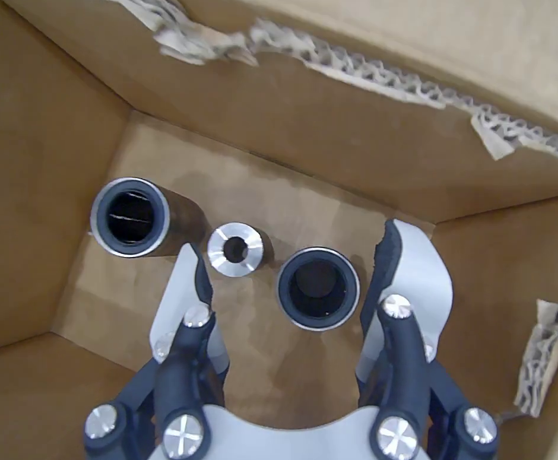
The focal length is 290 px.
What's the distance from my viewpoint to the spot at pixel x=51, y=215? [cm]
Approximately 22.3 cm.

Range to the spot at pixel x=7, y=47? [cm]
The depth is 15.3 cm.

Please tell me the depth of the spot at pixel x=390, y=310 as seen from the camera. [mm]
Close to 77 mm.

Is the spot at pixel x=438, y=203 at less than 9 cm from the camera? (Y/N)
N.

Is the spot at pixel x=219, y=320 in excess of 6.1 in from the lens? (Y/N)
Y.

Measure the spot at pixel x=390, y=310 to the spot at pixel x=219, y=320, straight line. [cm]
My estimate is 19.4 cm.

